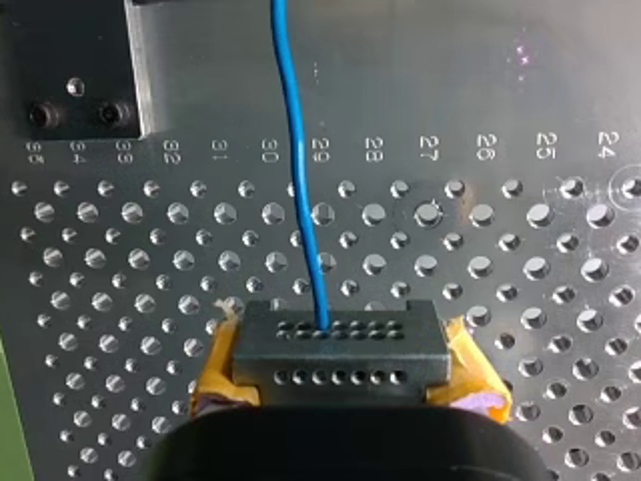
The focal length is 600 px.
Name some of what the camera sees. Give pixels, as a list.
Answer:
- blue cable [297,151]

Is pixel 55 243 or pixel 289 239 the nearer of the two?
pixel 289 239

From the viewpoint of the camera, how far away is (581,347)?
0.228m

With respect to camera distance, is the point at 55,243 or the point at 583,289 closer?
the point at 583,289

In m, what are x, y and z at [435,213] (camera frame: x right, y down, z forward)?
(0.043, -0.010, 0.225)

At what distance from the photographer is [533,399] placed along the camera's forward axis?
238 mm

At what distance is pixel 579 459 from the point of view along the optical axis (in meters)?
0.243

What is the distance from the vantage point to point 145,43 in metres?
0.229

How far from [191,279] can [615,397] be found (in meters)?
0.176

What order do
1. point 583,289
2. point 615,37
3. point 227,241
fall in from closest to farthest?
point 615,37, point 583,289, point 227,241

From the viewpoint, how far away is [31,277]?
0.270 m

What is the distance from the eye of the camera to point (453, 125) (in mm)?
215

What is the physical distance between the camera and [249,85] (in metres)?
0.226

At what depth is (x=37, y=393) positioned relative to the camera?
287mm

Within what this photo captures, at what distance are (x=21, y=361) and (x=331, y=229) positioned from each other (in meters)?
0.164

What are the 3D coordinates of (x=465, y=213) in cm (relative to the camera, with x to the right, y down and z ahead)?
(5.4, -1.0, 22.3)
